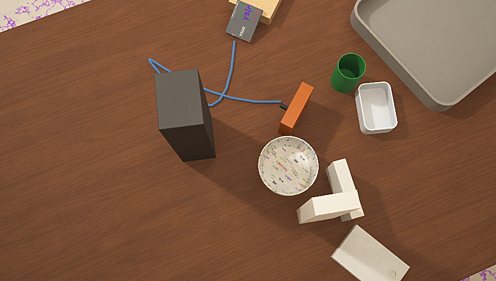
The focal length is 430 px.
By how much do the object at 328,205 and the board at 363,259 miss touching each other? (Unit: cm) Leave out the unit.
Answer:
3.9
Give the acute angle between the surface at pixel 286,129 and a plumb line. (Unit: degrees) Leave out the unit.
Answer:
1
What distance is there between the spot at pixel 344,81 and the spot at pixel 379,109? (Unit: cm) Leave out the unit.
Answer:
10.8
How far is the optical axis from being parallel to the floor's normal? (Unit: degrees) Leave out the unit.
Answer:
14
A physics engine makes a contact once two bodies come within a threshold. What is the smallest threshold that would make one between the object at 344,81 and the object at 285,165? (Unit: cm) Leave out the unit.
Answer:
14.2
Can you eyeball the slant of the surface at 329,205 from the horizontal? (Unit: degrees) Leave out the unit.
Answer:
0
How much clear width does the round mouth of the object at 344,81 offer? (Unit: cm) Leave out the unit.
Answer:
5.1
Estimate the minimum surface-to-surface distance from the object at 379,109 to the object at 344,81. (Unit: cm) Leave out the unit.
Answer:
0.7
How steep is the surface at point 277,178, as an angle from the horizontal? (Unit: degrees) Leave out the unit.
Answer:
0
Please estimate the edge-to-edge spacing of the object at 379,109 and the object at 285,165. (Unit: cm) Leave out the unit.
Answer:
11.8
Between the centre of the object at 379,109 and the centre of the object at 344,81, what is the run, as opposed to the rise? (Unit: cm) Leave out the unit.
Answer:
8.7
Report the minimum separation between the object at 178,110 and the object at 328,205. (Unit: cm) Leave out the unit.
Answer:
18.9
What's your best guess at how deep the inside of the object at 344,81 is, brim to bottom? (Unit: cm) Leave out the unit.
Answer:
7.2
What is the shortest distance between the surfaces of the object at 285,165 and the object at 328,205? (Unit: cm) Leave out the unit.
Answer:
2.5
